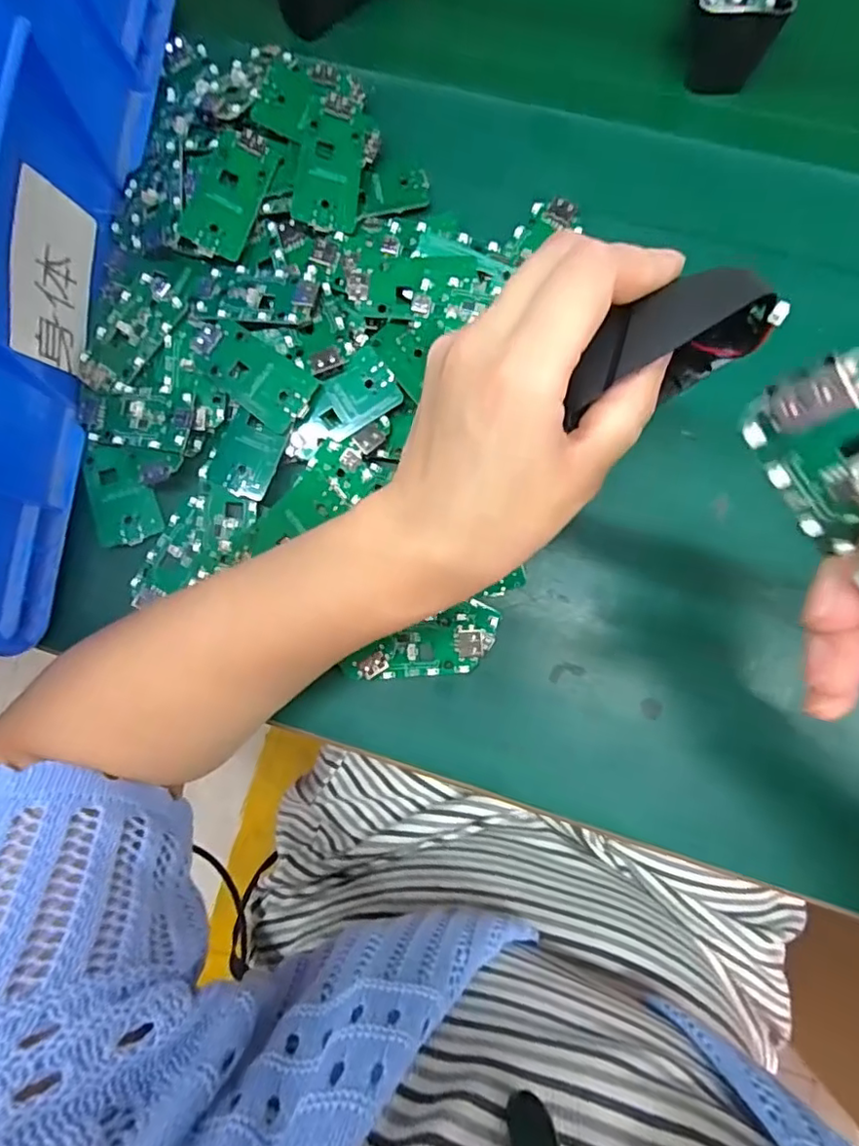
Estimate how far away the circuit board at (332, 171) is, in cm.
29.7
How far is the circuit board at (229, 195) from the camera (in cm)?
29.9
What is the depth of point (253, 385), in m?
0.281
